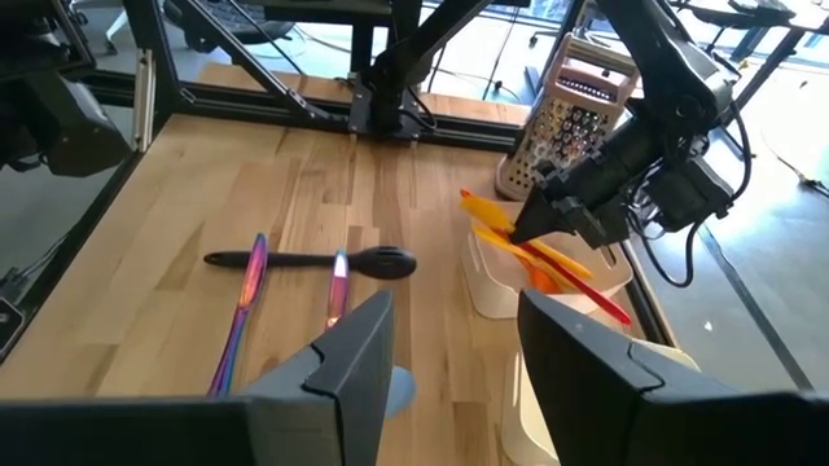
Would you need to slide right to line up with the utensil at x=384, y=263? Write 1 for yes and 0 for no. 0
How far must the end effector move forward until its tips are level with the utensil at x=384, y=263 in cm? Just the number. 40.9
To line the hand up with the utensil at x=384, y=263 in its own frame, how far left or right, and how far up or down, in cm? left 6.2, down 17.6
